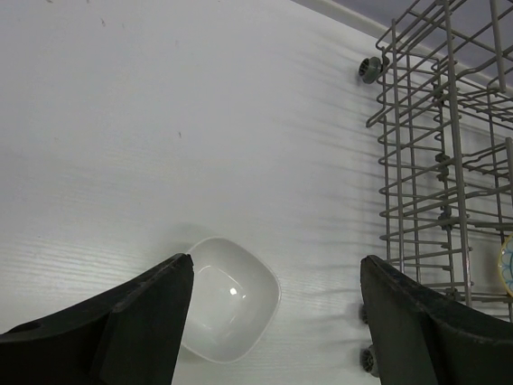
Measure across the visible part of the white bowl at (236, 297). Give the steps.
True size ≈ 10.7 cm
Opposite edges: (227, 362), (237, 244)
Apparent size = √((237 − 227)² + (362 − 244)²) = 118 px
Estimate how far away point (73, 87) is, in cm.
35.1
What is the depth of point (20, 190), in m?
0.314
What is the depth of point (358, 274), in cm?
43.5
